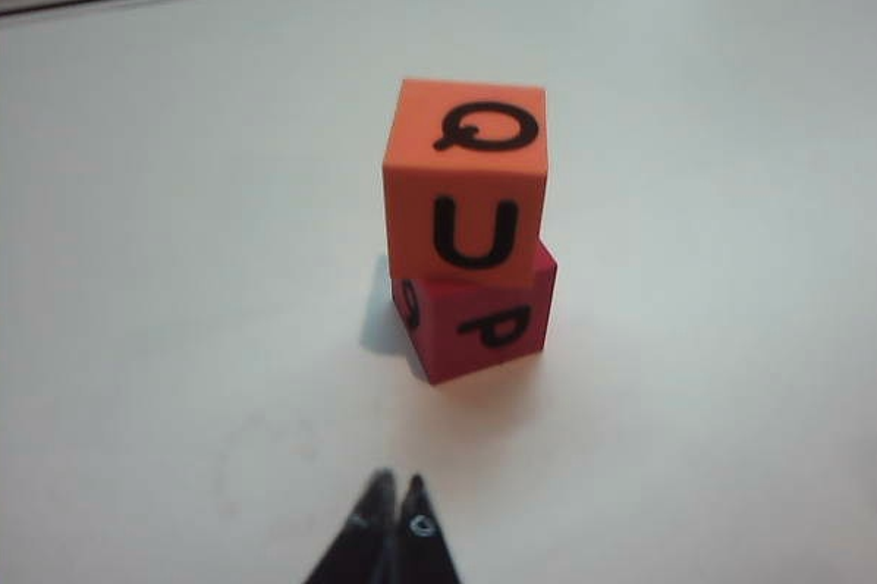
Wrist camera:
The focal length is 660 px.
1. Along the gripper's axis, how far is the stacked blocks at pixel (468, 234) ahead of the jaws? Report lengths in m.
0.131
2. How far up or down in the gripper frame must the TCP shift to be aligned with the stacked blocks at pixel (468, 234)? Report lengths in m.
down by 0.029
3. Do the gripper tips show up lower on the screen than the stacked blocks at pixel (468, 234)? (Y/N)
Y
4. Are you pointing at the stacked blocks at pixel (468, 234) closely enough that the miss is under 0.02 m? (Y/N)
N
